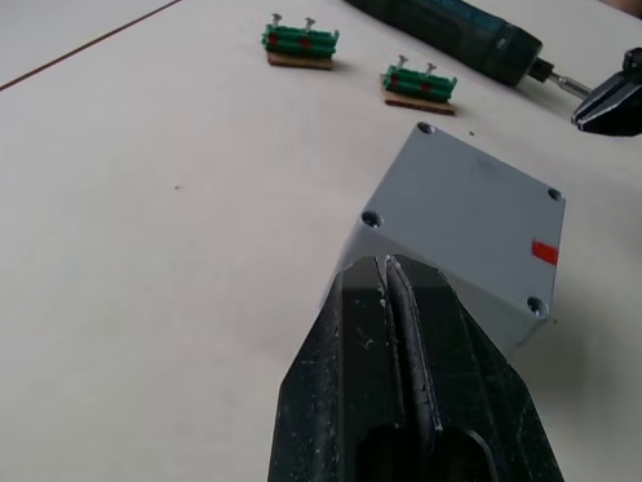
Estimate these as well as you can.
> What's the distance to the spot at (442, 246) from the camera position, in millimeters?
The spot at (442, 246) sits about 178 mm away.
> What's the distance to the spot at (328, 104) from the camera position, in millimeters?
The spot at (328, 104) sits about 308 mm away.
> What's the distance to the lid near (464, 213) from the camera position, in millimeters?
The lid near (464, 213) sits about 191 mm away.
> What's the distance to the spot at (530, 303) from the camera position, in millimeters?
The spot at (530, 303) sits about 174 mm away.
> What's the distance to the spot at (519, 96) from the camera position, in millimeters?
The spot at (519, 96) sits about 378 mm away.
